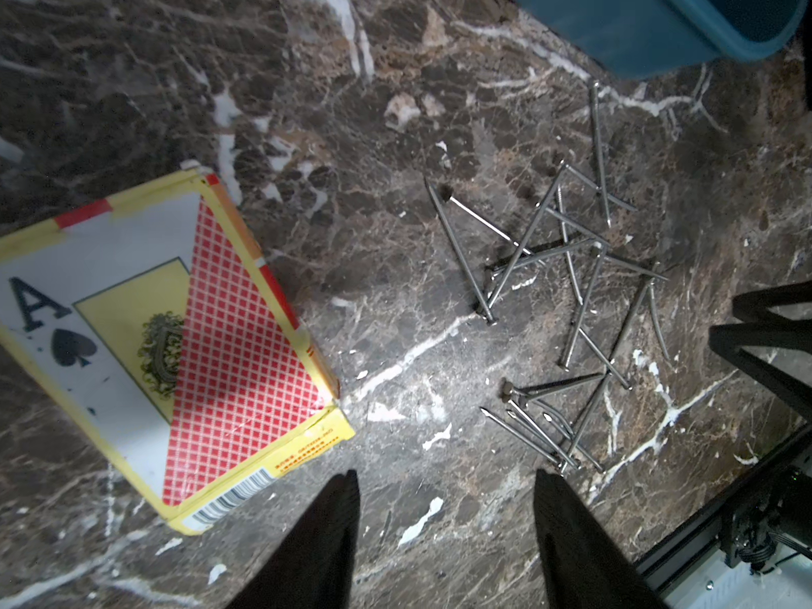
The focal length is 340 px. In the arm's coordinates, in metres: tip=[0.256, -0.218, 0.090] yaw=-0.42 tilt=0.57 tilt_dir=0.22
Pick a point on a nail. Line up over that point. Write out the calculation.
Nail: at (435, 197)
Spot straight below the gripper: (375, 388)
Gap right in the picture ~ 0.029 m
Gap up in the picture ~ 0.083 m
Picture right, in the arm's axes = (cos(yaw), sin(yaw)) = (cos(-0.42), sin(-0.42)) = (0.913, -0.408)
Picture up, in the arm's axes = (-sin(yaw), cos(yaw)) = (0.408, 0.913)
Move = gap right * picture right + gap up * picture up = 0.029 * (0.913, -0.408) + 0.083 * (0.408, 0.913) = (0.060, 0.064) m
New position = tip + move = (0.256, -0.218) + (0.060, 0.064) = (0.316, -0.154) m
Distance to move = sqrt(0.060**2 + 0.064**2) = 0.088 m
Lined up to begin with (within 0.02 m)? 0.088 >= 0.02, so no
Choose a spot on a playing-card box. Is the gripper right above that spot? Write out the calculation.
Playing-card box: at (130, 299)
Spot straight below the gripper: (375, 388)
Gap right in the picture ~ -0.078 m
Gap up in the picture ~ 0.048 m
Picture right, in the arm's axes = (cos(yaw), sin(yaw)) = (cos(-0.42), sin(-0.42)) = (0.913, -0.408)
Picture up, in the arm's axes = (-sin(yaw), cos(yaw)) = (0.408, 0.913)
Move = gap right * picture right + gap up * picture up = -0.078 * (0.913, -0.408) + 0.048 * (0.408, 0.913) = (-0.052, 0.076) m
New position = tip + move = (0.256, -0.218) + (-0.052, 0.076) = (0.204, -0.142) m
Distance to move = sqrt((-0.052)**2 + 0.076**2) = 0.092 m
Lined up (within 0.02 m)? 0.092 >= 0.02, so no
